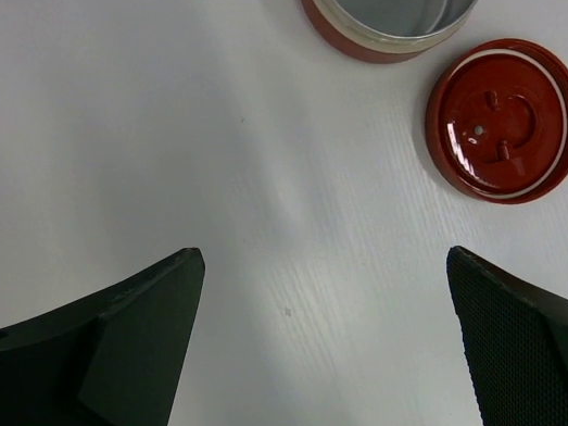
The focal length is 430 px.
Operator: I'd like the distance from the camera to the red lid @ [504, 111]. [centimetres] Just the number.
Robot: 31
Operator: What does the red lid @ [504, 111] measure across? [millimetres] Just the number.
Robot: 118
